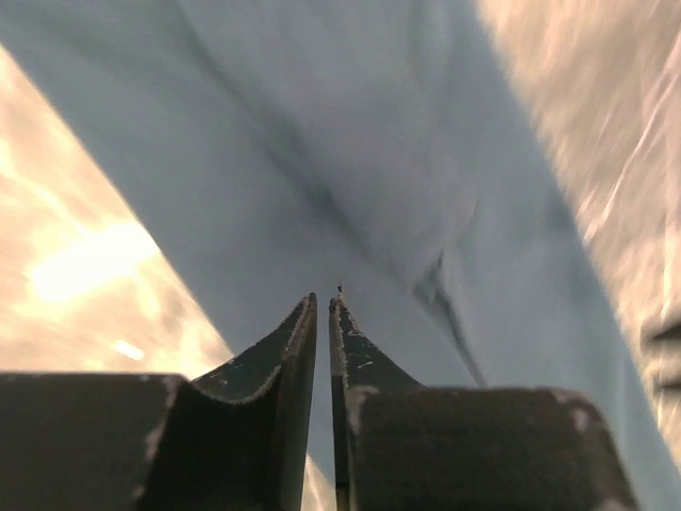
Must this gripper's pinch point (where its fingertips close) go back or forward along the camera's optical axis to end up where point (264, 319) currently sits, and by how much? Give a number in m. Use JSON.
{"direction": "forward", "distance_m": 0.100}

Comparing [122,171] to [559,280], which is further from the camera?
[559,280]

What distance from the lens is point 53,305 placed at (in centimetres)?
22.1

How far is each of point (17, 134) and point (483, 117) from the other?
10.42 inches

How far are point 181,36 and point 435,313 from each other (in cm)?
22.2

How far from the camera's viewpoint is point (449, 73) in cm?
26.0

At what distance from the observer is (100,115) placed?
21.5 cm

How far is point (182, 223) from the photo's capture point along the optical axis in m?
0.23

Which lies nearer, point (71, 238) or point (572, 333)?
point (71, 238)

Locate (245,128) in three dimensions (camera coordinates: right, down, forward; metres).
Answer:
(-0.053, -0.073, 0.234)

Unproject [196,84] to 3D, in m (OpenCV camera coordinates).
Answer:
(-0.078, -0.094, 0.225)

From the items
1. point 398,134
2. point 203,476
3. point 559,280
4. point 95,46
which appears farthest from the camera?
point 559,280

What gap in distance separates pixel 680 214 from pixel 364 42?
277 millimetres

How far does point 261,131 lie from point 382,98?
3.00 inches

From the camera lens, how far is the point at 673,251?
32.1cm

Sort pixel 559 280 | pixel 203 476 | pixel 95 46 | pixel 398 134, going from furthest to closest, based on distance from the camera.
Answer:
1. pixel 559 280
2. pixel 398 134
3. pixel 95 46
4. pixel 203 476

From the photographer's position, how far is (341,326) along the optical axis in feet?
0.38

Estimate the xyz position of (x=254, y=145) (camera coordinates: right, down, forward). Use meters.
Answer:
(-0.048, -0.064, 0.236)

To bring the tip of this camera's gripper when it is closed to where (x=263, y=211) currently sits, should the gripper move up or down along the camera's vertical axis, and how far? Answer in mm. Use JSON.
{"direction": "up", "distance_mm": 45}

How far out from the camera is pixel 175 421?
3.2 centimetres

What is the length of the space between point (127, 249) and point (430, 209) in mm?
181

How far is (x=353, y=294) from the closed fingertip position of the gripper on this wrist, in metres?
0.11

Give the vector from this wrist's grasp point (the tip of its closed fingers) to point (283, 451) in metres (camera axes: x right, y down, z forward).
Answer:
(-0.002, 0.010, -0.090)

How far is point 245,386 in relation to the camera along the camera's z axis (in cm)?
7.3

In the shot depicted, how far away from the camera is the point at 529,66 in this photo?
0.27m

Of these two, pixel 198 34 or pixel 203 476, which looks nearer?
pixel 203 476

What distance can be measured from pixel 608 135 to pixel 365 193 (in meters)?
0.19
